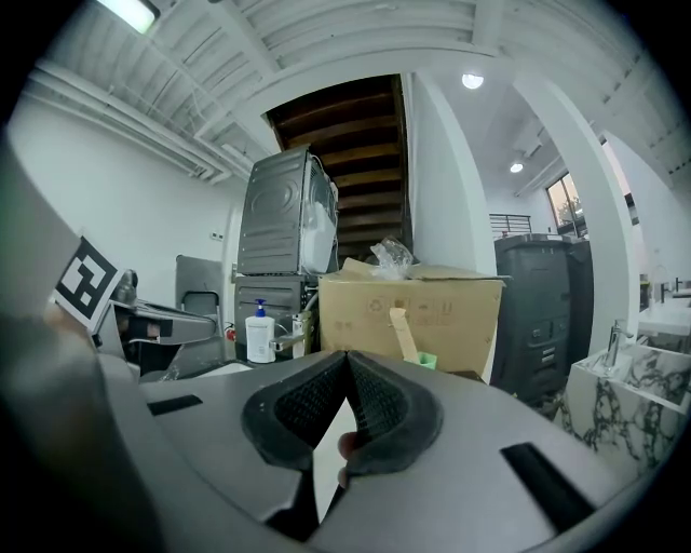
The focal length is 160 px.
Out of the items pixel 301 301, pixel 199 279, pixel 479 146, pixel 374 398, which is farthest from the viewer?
pixel 479 146

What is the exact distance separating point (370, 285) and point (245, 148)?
92.29 inches

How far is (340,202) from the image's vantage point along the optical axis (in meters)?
2.010

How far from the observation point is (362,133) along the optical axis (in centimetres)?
131.3

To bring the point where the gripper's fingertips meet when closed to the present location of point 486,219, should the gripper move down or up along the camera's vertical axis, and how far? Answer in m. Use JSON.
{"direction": "up", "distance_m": 0.261}

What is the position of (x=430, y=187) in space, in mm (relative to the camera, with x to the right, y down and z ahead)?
(659, -649, 1129)

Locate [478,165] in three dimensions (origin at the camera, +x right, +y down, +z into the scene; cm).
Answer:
(339.9, -267.0, 308.5)

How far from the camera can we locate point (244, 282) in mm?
894

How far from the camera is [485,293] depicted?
0.341 m

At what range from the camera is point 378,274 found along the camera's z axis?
52.1 cm

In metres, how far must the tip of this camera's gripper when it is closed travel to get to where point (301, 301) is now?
0.737

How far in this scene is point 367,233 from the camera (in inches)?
91.07

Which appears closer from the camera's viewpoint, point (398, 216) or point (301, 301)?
point (301, 301)

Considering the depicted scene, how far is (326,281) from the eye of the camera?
466 mm

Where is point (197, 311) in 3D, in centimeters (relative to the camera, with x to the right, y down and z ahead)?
(-195.1, 55.1, 164.9)

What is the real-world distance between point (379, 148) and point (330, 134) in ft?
1.670

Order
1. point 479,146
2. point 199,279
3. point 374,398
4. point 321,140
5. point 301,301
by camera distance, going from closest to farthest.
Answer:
point 374,398, point 301,301, point 321,140, point 199,279, point 479,146

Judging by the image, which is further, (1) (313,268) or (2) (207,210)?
(2) (207,210)

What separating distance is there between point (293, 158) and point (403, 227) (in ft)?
5.241

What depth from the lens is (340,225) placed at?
222.8 centimetres

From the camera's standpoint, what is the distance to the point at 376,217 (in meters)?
2.077

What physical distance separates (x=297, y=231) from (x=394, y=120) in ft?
4.698

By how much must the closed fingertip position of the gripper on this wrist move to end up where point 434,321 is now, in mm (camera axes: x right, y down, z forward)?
(230, 79, 269)

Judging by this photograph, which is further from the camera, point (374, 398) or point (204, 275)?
point (204, 275)

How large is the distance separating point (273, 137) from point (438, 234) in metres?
1.885

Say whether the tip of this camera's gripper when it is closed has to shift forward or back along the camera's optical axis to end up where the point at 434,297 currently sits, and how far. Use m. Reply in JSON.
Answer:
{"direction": "forward", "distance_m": 0.267}

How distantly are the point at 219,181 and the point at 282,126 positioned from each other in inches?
60.31
